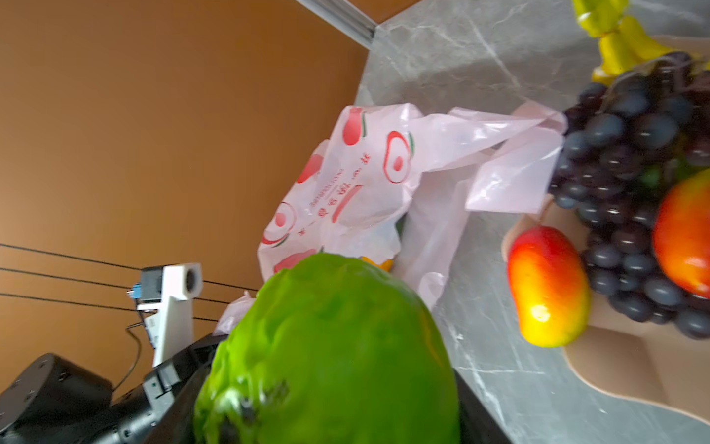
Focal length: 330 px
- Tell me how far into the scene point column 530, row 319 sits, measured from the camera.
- 254 millimetres
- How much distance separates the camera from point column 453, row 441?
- 71 millimetres
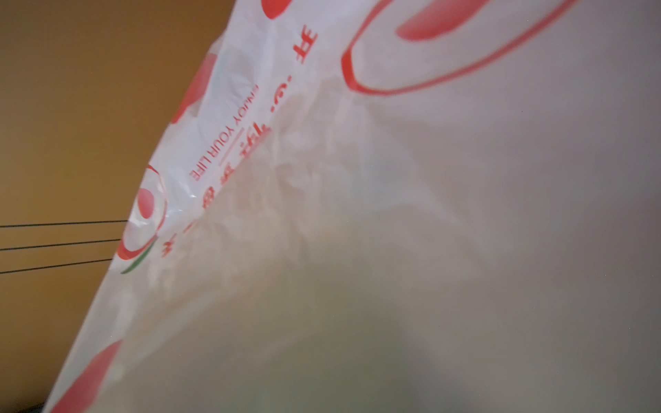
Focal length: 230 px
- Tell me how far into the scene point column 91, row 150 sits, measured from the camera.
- 336 millimetres
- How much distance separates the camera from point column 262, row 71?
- 120 millimetres
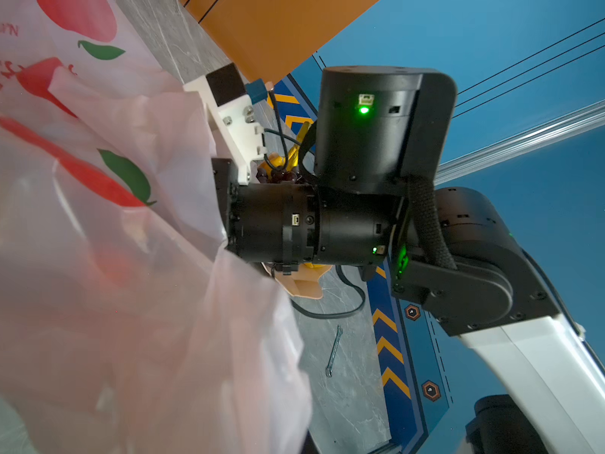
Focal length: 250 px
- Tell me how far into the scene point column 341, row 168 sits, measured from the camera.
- 153 millimetres
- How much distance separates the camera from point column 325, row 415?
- 481 millimetres
